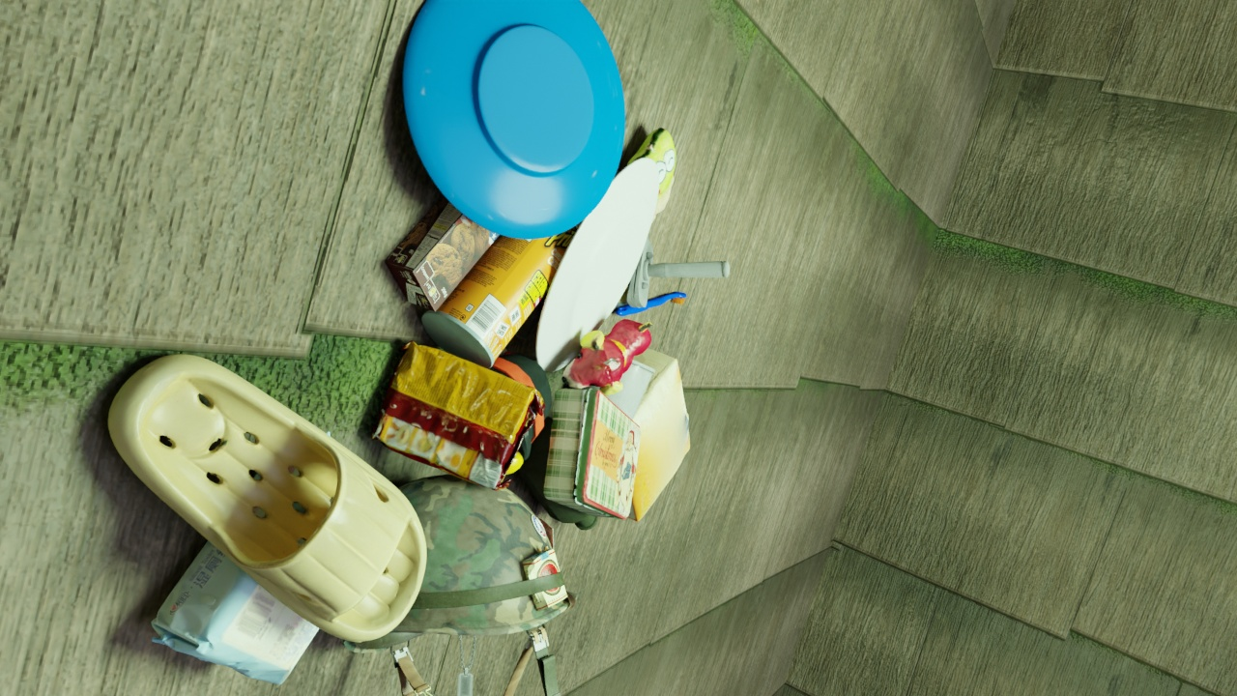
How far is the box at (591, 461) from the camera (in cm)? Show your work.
Endpoints: (591, 386), (591, 514)
True size: about 13.7 cm
Apparent size = 514 - 386 = 128 px
Focal length: about 890 px
Distance from the camera = focal length * true size / apparent size = 890 * 13.7 / 128 = 95.3 cm
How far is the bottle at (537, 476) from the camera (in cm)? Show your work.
Endpoints: (547, 419), (596, 523)
True size: about 13.5 cm
Apparent size = sqrt((596 - 547)^2 + (523 - 419)^2) = 115 px
Distance from the camera = focal length * true size / apparent size = 890 * 13.5 / 115 = 104.5 cm
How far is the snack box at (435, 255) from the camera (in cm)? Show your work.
Endpoints: (474, 222), (407, 300)
True size: about 8.9 cm
Apparent size = sqrt((474 - 407)^2 + (300 - 222)^2) = 103 px
Distance from the camera = focal length * true size / apparent size = 890 * 8.9 / 103 = 76.9 cm
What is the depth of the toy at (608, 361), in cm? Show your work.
Endpoints: (629, 319), (581, 388)
True size: about 8.9 cm
Apparent size = sqrt((629 - 581)^2 + (388 - 319)^2) = 84 px
Distance from the camera = focal length * true size / apparent size = 890 * 8.9 / 84 = 94.3 cm
